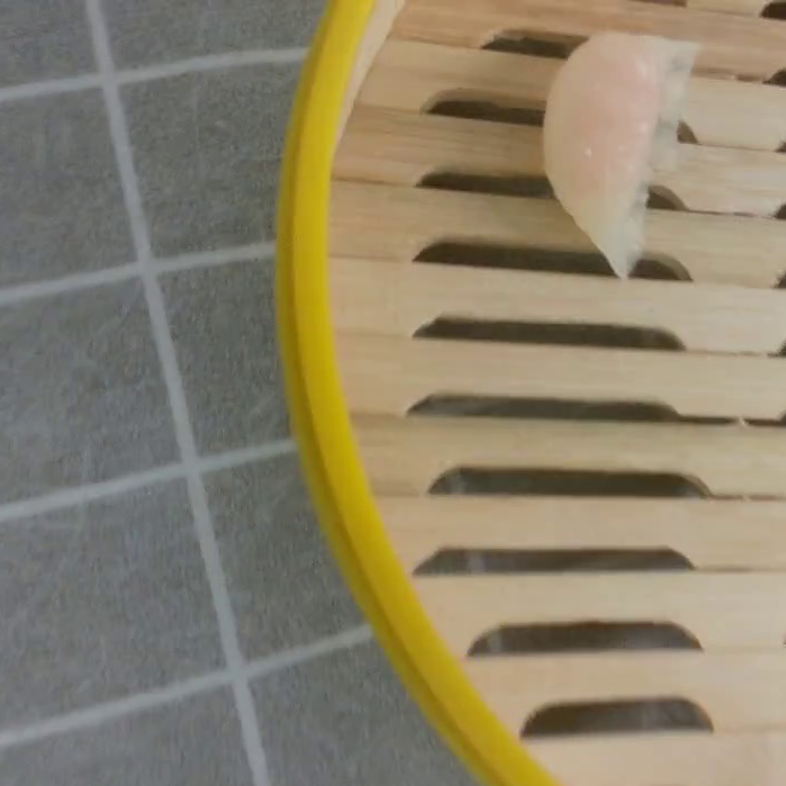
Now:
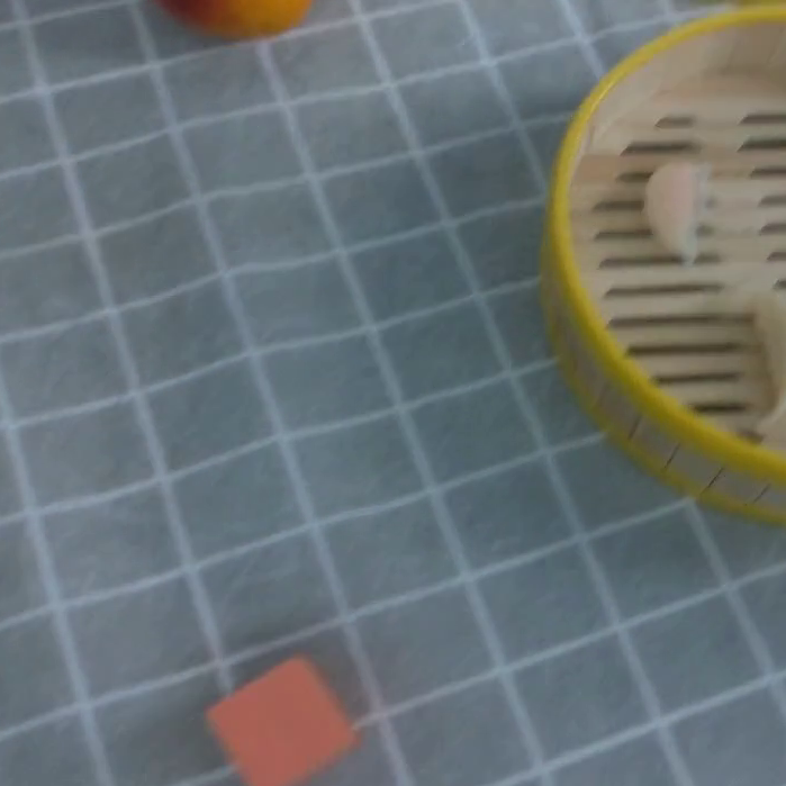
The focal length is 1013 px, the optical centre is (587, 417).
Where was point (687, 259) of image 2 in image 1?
[617, 266]
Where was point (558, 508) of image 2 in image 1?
[270, 754]
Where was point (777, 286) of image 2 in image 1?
[782, 347]
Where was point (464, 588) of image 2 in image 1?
out of view
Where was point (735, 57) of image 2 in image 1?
out of view
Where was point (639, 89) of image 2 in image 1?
out of view
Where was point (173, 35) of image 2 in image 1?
out of view
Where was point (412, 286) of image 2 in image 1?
out of view
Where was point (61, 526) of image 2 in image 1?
out of view
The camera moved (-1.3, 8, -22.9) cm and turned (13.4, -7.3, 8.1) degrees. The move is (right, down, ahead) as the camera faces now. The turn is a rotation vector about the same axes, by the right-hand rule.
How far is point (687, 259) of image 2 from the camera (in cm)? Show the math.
In image 1: (617, 266)
Lens distortion: small
Corrected for the turn = (617, 266) rotated by (-13.4, 7.3, -8.1) degrees = (742, 491)
Parallax in y = 491 - 259 = 232 px
Pixels from centre = 491 - 417 = 74 px
Depth = (focal length * move down - pixels from centre * move ahead) / parallax = (1013 * 8 - 74 * (-22.9)) / 232 = (8104 - (-1694.6)) / 232 = 9798.6 / 232 = 42.2 cm
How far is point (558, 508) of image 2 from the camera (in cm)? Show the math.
In image 1: (270, 754)
Lens distortion: small
Corrected for the turn = (270, 754) rotated by (-13.4, 7.3, -8.1) degrees = (450, 1067)
Parallax in y = 1067 - 508 = 559 px
Pixels from centre = 1067 - 417 = 650 px
Depth = (focal length * move down - pixels from centre * move ahead) / parallax = (1013 * 8 - 650 * (-22.9)) / 559 = (8104 - (-14885)) / 559 = 22989 / 559 = 41.1 cm
